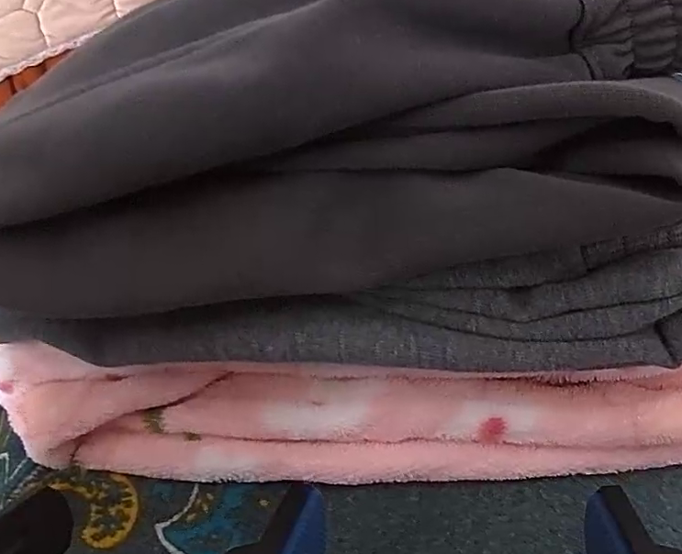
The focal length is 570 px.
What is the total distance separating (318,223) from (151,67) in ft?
0.192

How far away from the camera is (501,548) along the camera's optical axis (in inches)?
5.57

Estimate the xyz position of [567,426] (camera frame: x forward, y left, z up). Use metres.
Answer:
(0.158, -0.069, -0.046)

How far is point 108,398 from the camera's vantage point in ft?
0.573

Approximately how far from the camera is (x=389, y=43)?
11.9 centimetres

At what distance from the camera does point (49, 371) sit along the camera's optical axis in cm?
16.9

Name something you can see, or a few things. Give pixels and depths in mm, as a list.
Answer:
- trousers (330,160): 129 mm

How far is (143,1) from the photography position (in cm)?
41.1

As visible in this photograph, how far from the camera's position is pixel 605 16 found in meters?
0.121

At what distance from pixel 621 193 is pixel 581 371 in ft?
0.172

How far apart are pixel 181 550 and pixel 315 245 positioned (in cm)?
10.5

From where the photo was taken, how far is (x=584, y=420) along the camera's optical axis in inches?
6.22

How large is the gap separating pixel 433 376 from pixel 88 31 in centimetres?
41.8

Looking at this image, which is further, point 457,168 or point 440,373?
point 440,373

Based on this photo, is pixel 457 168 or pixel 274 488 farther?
pixel 274 488

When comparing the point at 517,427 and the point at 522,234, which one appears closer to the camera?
the point at 522,234

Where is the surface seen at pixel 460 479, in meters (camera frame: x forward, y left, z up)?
(0.164, -0.036, -0.063)

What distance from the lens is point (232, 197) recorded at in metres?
0.133
